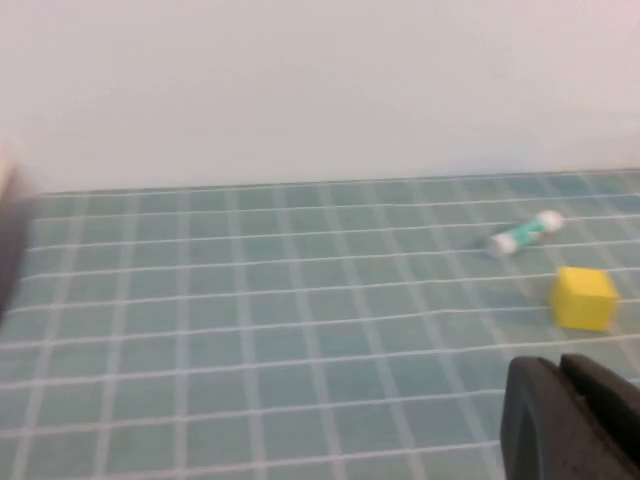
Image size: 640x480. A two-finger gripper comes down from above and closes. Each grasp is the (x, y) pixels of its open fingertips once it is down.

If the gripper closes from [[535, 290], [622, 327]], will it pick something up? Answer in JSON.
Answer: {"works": true}

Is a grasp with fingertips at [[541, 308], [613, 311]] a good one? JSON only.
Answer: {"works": true}

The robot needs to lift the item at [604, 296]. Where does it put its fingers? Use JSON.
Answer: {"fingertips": [[543, 282], [614, 336]]}

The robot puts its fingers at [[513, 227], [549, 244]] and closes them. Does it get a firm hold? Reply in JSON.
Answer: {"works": true}

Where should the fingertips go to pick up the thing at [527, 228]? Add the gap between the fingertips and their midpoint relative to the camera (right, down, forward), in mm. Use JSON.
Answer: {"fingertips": [[492, 228], [539, 261]], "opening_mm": 58, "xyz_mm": [177, -2, 559]}

